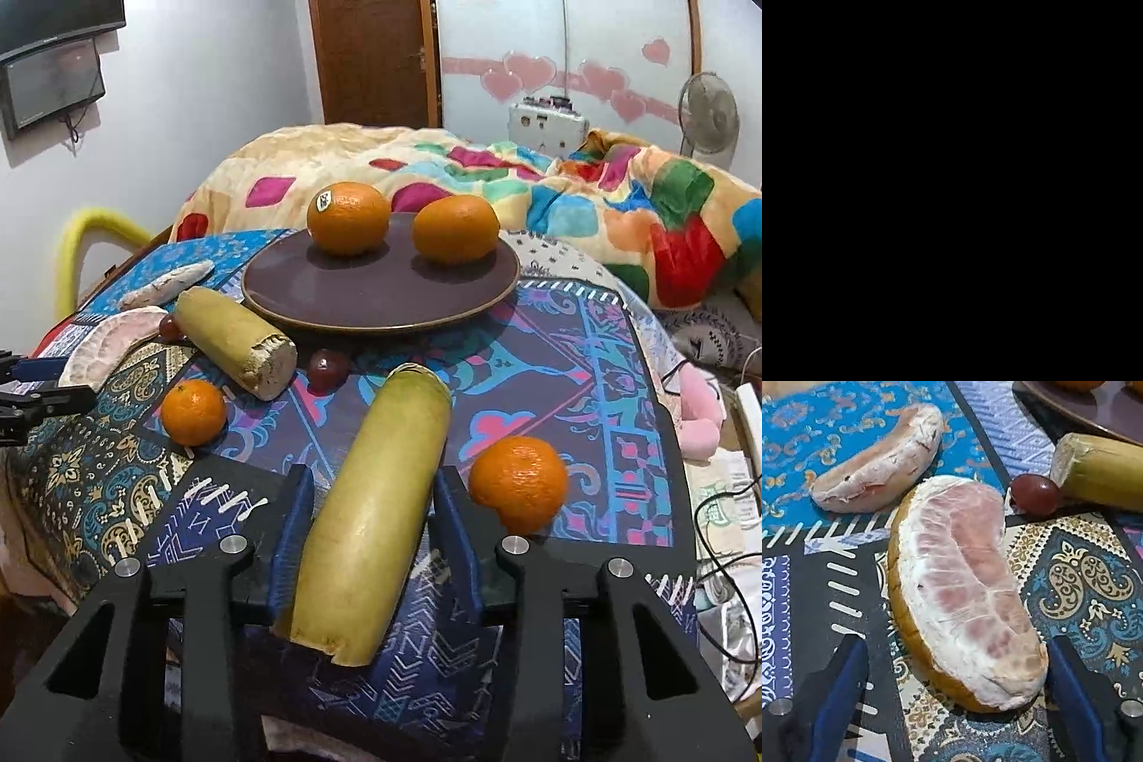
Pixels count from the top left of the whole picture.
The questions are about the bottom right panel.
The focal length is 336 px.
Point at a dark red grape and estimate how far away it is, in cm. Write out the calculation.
Position in the image: (1034, 494)
Edges: (1010, 493), (1060, 497)
Size in the image = √((1060 − 1010)² + (497 − 493)²) = 50 px
Actual size ≈ 2.5 cm
Distance from the camera = focal length × actual size ÷ size in the image = 336 × 2.5 ÷ 50 = 16.8 cm
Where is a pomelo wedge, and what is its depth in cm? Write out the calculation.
Position in the image: (961, 587)
Edges: (892, 615), (1017, 580)
Size in the image = √((1017 − 892)² + (615 − 580)²) = 130 px
Actual size ≈ 4.7 cm
Distance from the camera = focal length × actual size ÷ size in the image = 336 × 4.7 ÷ 130 = 12.1 cm
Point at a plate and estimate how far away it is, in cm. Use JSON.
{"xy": [1124, 415], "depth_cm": 22.7}
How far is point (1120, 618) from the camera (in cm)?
13.1
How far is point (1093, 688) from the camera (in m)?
0.081
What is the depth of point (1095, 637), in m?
0.126
